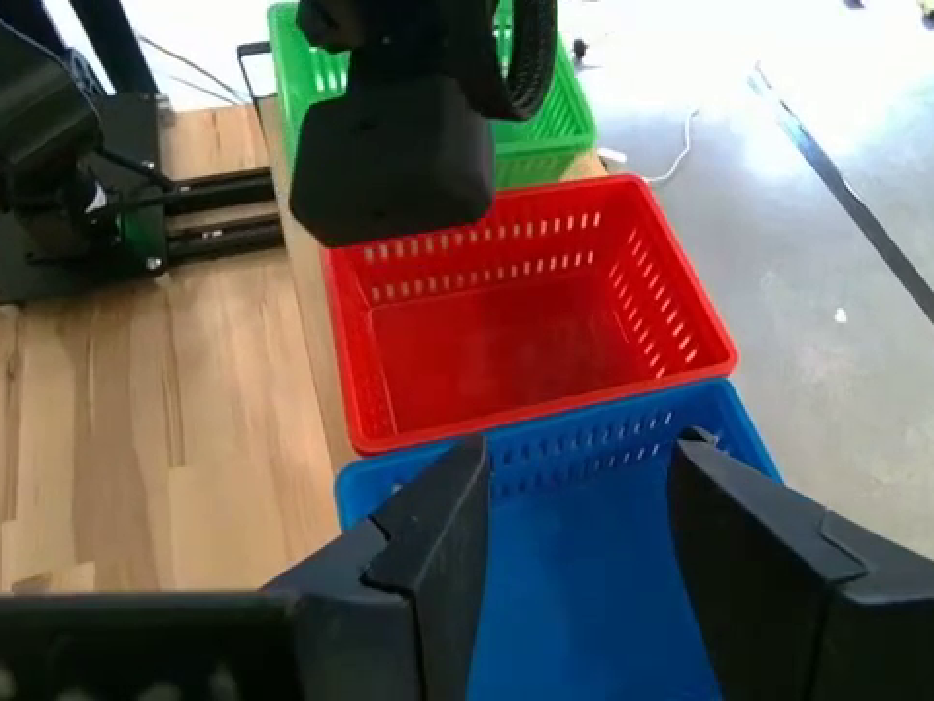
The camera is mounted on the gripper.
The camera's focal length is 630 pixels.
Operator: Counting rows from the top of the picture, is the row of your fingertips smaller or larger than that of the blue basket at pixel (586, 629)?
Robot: Smaller
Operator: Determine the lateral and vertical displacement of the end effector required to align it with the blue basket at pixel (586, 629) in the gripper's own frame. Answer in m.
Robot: Right: 0.013 metres and down: 0.140 metres
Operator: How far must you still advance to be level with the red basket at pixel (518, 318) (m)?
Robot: ~0.231 metres
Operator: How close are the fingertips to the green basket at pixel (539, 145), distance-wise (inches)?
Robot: ~12.8 inches
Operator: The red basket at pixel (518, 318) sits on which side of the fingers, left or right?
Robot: Left
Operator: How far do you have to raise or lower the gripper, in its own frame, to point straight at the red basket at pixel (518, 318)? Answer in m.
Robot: Down: 0.048 metres
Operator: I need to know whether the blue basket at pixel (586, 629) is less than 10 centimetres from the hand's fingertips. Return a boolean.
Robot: False
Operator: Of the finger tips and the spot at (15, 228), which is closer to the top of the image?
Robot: The spot at (15, 228)
